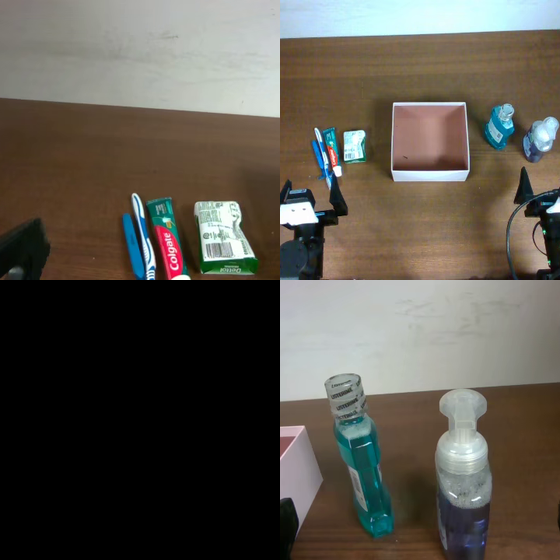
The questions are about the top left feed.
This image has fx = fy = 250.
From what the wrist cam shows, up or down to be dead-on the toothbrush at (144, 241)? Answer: down
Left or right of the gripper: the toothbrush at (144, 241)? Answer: left
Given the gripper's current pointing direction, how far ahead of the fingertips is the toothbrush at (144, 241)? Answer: ~13.0 cm
